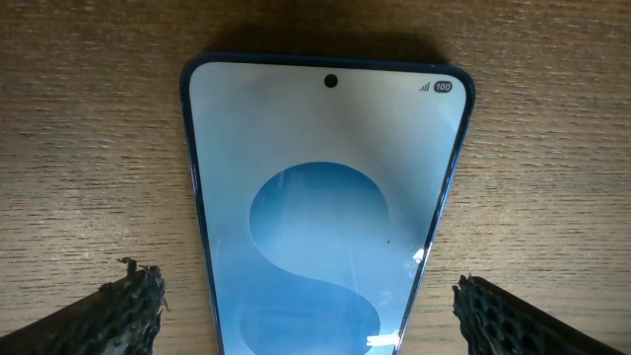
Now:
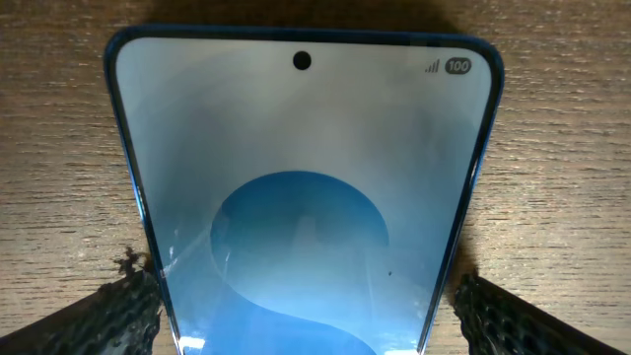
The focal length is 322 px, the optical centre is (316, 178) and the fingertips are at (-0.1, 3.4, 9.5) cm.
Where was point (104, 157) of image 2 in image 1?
[154, 151]
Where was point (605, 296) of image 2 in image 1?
[542, 263]
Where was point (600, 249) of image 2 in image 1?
[538, 226]
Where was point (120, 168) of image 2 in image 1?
[167, 160]
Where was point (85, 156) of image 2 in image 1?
[138, 150]
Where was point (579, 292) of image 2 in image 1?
[523, 260]
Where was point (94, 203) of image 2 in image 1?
[141, 189]
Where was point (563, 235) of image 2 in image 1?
[510, 215]
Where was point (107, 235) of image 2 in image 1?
[150, 215]
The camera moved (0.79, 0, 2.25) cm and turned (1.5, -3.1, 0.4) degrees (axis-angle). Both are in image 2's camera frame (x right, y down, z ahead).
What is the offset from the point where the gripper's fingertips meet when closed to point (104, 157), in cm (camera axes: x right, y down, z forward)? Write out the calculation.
Same point in image 1: (154, 151)
Lens distortion: small
With the camera's turn undone = (154, 151) rotated by (-1.5, 3.1, -0.4) degrees = (175, 161)
Disparity in x = 175 − 104 = 71 px
Pixels from centre = 175 − 316 = -141 px
Depth = (focal length × move right − pixels from centre × move ahead) ÷ disparity = (322 × 0.79 − (-141) × 2.25) ÷ 71 = (254.38 − (-317.25)) ÷ 71 = 571.63 ÷ 71 = 8.1 cm
Right of the camera = (x − centre x) × depth ÷ focal length = (104 − 316) × 8.1 ÷ 322 = -5.3 cm
Down from the camera = (y − centre y) × depth ÷ focal length = (157 − 178) × 8.1 ÷ 322 = -0.5 cm
Offset = (right, down, depth) − fingertips = (-5.3, -0.5, 8.1) − (-0.1, 3.4, 9.5) = (-5.2, -3.9, -1.4) cm
Would closing now pinch that exact spot? no
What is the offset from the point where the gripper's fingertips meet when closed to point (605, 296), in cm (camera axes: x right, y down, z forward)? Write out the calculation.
Same point in image 1: (542, 263)
Lens distortion: small
With the camera's turn undone = (542, 263) rotated by (-1.5, 3.1, -0.4) degrees = (572, 274)
Disparity in x = 572 − 605 = -33 px
Pixels from centre = 572 − 316 = 256 px
Depth = (focal length × move right − pixels from centre × move ahead) ÷ disparity = (322 × 0.79 − 256 × 2.25) ÷ (-33) = (254.38 − 576) ÷ (-33) = -321.62 ÷ (-33) = 9.7 cm
Right of the camera = (x − centre x) × depth ÷ focal length = (605 − 316) × 9.7 ÷ 322 = 8.7 cm
Down from the camera = (y − centre y) × depth ÷ focal length = (296 − 178) × 9.7 ÷ 322 = 3.6 cm
Offset = (right, down, depth) − fingertips = (8.7, 3.6, 9.7) − (-0.1, 3.4, 9.5) = (8.8, 0.2, 0.2) cm
Would closing now pinch that exact spot? no
